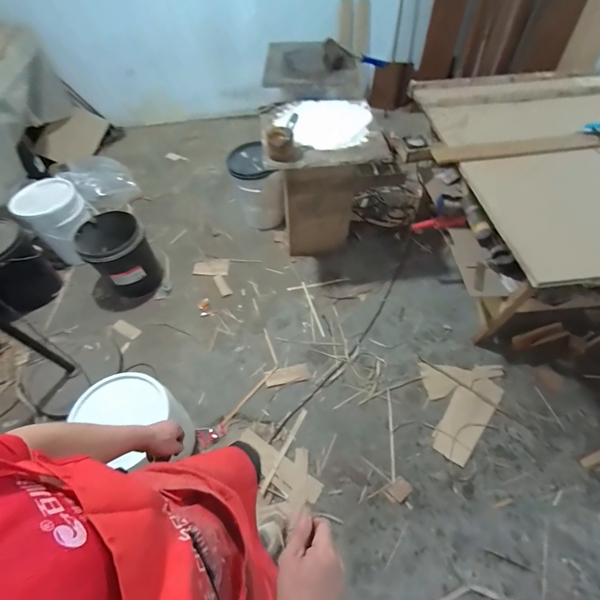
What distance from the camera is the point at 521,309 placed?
143.9cm

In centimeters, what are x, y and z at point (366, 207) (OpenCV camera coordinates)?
(51.5, -72.2, 250.8)

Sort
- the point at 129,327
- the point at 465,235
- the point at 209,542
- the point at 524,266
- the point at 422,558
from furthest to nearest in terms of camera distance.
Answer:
the point at 129,327 → the point at 465,235 → the point at 524,266 → the point at 422,558 → the point at 209,542

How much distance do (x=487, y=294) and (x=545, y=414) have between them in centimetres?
61.6

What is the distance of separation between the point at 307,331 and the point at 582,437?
1325mm

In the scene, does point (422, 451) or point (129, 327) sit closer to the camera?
point (422, 451)

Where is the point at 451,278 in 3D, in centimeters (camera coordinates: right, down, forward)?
(88.9, -12.7, 190.2)

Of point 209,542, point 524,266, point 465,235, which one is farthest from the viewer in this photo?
point 465,235

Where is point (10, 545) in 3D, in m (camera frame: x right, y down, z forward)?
(-0.180, 0.153, 0.201)

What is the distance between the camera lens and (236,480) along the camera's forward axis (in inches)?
30.16

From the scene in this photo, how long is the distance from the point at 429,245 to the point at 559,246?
0.915 meters

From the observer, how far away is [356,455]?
1414mm

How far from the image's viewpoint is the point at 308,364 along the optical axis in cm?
166.0

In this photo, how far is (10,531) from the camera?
208 mm

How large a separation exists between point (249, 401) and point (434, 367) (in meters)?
0.939

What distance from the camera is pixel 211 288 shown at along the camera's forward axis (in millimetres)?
2100

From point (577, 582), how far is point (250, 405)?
136.3cm

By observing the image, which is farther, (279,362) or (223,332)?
(223,332)

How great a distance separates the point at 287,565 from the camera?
1.359 ft

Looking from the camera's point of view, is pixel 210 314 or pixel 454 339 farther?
pixel 210 314

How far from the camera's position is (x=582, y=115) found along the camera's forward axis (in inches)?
62.17

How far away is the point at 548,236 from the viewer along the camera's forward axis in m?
1.324

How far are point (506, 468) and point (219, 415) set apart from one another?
1.275 meters
